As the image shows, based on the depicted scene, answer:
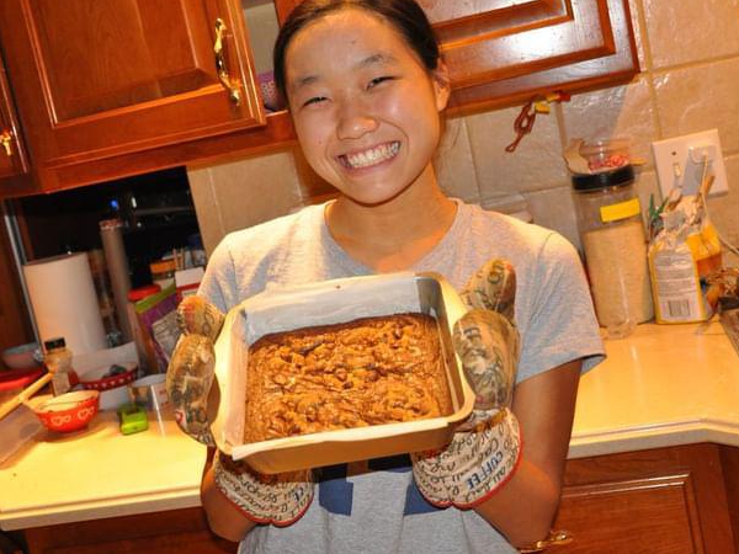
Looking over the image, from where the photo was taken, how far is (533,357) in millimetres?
985

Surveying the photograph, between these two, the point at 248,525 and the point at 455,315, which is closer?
the point at 455,315

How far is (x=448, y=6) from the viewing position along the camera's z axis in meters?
1.38

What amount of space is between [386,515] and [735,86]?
1.15m

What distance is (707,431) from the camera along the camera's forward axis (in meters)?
1.16

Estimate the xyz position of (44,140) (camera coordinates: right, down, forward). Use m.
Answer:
(-0.58, -0.24, 1.57)

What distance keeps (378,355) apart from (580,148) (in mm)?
1001

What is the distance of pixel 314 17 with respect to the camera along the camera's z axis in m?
0.99

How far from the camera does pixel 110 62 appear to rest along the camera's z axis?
1.48 metres

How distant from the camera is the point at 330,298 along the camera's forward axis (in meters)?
0.89

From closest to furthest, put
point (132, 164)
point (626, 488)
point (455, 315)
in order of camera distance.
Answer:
point (455, 315), point (626, 488), point (132, 164)

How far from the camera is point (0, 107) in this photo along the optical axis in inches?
61.4

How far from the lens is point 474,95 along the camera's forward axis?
1.45m

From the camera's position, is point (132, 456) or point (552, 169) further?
point (552, 169)

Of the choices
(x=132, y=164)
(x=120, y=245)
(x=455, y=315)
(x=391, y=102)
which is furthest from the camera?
(x=120, y=245)

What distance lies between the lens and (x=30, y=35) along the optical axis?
1506mm

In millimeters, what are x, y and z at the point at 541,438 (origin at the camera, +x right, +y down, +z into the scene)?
(189, 178, 971)

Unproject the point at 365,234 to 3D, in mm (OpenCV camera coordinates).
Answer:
(-5, -52, 1082)

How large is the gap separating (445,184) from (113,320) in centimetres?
89

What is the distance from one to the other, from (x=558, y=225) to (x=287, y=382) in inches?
42.6

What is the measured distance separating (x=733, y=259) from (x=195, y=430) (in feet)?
4.27

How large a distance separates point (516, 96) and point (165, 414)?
0.85 metres

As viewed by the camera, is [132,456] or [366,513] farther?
[132,456]
